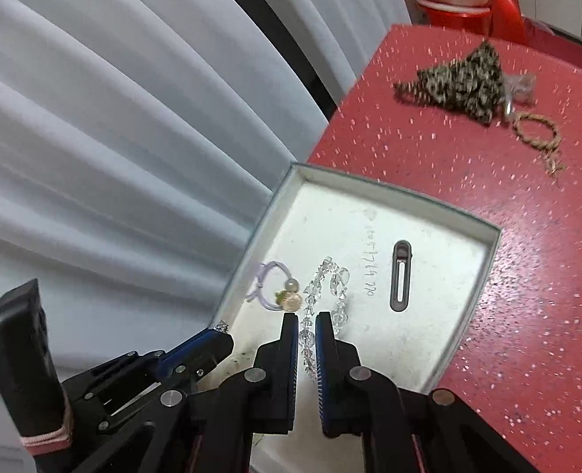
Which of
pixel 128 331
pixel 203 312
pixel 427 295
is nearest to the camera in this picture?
pixel 427 295

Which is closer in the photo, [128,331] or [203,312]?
[128,331]

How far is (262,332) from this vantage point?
26.6 cm

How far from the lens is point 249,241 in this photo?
0.28m

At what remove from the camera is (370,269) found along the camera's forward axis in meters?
0.23

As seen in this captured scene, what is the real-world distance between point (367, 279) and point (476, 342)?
111 millimetres

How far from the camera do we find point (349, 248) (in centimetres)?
24.8

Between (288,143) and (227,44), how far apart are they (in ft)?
0.77

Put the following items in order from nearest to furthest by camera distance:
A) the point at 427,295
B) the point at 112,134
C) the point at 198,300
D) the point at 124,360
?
the point at 124,360, the point at 427,295, the point at 112,134, the point at 198,300

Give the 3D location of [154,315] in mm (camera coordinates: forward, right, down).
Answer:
(492, -282, 157)

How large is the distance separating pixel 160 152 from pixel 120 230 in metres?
0.14

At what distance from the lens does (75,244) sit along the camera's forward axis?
0.29 meters

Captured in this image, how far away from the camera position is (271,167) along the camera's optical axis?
0.49 metres

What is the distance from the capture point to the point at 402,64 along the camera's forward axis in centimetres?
29.6

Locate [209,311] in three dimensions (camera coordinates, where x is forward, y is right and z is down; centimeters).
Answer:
(63.0, -20.0, 18.2)

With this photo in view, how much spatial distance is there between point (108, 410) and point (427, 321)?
248 millimetres

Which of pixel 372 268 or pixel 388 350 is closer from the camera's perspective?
pixel 388 350

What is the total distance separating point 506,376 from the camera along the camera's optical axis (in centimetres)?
14.3

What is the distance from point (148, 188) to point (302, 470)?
0.38m

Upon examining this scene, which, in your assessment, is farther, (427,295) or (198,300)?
(198,300)

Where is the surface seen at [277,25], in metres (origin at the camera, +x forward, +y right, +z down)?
(0.441, -0.033, -0.439)

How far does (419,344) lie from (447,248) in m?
0.08

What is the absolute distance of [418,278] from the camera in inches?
8.12
